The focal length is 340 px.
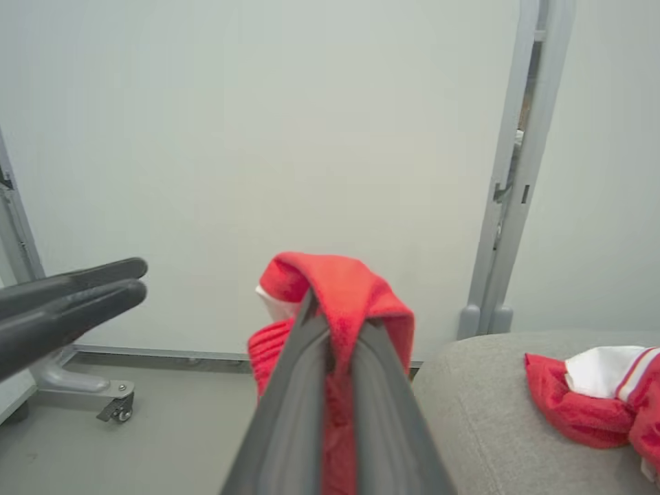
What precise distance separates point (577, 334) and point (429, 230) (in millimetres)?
292

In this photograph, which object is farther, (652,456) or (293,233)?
(293,233)

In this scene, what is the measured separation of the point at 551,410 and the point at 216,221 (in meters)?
0.60

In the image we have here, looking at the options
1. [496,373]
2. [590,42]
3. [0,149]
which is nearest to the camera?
[496,373]

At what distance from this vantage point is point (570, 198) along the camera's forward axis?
2.044 feet

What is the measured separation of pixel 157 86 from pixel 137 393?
0.67 m

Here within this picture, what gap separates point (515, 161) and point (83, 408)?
1.04 m

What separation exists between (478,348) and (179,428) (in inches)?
24.49

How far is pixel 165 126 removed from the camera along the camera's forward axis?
603 millimetres

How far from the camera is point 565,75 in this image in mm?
552

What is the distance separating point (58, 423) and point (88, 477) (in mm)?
177

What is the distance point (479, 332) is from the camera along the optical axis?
0.74 m

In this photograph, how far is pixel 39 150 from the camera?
62.8 centimetres

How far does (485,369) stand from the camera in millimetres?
395

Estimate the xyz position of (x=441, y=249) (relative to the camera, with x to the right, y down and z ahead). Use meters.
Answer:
(0.223, 0.004, 0.674)

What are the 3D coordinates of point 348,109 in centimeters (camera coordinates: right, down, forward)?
(3.3, -24.0, 58.4)

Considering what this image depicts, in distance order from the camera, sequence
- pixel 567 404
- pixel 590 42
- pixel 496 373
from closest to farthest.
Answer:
1. pixel 567 404
2. pixel 496 373
3. pixel 590 42

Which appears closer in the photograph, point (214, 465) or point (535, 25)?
point (535, 25)

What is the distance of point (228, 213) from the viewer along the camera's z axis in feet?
2.17

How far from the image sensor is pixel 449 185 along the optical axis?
0.63 m

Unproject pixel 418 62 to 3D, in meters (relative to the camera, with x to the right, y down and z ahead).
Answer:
(0.146, -0.307, 0.553)

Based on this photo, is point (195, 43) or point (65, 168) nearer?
point (195, 43)

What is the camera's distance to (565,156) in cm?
59.7
